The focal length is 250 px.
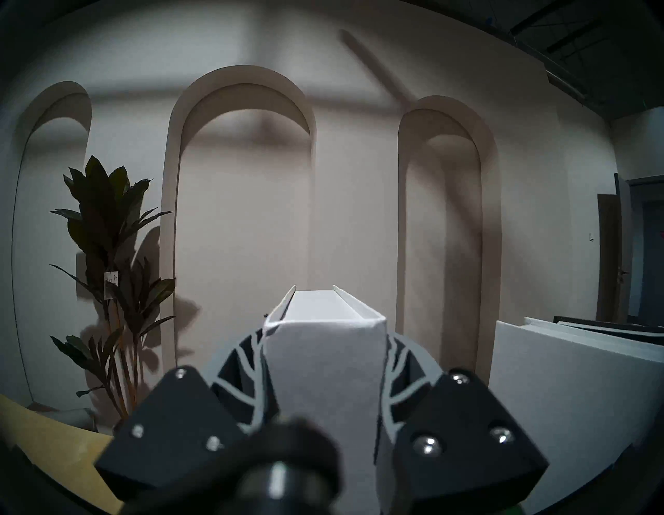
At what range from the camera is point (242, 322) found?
148.5 centimetres

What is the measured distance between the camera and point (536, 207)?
166.9 centimetres

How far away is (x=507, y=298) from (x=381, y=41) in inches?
75.16

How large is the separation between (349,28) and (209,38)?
2.829 feet

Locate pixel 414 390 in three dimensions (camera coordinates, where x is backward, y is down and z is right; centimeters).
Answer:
(-7.3, 4.1, 2.7)

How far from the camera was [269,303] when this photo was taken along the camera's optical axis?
1511 mm

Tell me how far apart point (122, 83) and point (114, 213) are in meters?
0.85

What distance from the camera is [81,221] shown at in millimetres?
900

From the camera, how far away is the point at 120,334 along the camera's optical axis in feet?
3.32

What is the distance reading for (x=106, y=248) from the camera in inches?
39.70

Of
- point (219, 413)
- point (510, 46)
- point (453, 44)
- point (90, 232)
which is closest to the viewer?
point (219, 413)

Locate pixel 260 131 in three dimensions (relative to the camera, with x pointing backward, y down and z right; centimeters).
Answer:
(-149.3, -76.2, -40.3)

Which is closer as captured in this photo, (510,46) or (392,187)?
(392,187)

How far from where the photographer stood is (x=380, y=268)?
4.723ft

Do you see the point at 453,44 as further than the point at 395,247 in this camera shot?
Yes

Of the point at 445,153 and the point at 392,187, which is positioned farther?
the point at 445,153

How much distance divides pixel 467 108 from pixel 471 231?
0.86 metres

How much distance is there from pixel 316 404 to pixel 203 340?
1.60 meters

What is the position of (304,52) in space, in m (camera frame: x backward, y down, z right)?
(-1.348, -1.197, -0.126)

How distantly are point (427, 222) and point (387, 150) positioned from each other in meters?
0.58

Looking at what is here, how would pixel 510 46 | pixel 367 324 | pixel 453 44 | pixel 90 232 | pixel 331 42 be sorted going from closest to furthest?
pixel 367 324
pixel 90 232
pixel 331 42
pixel 453 44
pixel 510 46

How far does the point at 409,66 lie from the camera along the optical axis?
4.843ft

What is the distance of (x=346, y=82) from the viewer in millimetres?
1396
